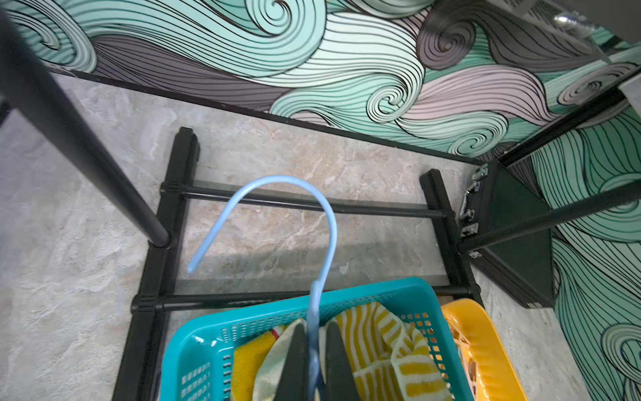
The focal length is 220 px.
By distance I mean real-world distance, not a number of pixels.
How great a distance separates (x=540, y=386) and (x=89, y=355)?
775mm

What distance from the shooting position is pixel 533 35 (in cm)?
42.6

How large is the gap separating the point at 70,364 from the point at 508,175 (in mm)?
913

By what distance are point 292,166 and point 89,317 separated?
374mm

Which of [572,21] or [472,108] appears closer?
[572,21]

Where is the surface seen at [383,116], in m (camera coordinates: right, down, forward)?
(0.171, -0.213, 0.576)

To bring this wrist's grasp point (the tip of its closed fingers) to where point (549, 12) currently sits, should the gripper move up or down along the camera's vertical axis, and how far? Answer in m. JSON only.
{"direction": "up", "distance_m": 0.258}

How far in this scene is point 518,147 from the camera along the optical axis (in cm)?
68.4

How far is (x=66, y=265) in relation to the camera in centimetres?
30.3

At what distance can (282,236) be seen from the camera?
41.1 cm

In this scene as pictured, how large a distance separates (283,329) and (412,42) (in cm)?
52.3

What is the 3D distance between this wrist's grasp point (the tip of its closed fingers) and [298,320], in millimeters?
233

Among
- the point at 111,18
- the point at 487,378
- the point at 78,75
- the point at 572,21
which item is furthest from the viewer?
the point at 78,75

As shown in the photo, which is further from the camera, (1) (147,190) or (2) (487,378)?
(2) (487,378)

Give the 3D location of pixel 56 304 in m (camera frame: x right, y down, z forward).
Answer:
(-0.331, 0.119, 0.285)

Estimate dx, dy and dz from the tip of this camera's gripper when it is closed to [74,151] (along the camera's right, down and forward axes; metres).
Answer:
(-0.155, -0.082, 0.049)

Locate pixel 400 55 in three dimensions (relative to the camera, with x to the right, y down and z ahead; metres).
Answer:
(0.170, -0.281, 0.451)

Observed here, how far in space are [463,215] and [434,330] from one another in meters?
0.334

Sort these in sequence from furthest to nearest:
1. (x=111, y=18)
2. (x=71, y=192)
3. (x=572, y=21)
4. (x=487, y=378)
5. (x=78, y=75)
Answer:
(x=78, y=75)
(x=487, y=378)
(x=111, y=18)
(x=71, y=192)
(x=572, y=21)

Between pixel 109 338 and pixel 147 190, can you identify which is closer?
pixel 109 338

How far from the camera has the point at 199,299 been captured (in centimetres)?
30.7

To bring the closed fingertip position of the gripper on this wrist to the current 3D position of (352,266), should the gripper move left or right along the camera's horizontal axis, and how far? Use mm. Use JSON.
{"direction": "right", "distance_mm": 69}

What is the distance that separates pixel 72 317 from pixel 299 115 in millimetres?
511

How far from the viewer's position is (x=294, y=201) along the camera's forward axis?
42.0cm

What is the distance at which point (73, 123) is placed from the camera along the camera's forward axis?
133 mm

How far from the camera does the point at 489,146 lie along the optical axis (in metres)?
0.692

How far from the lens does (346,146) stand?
0.551m
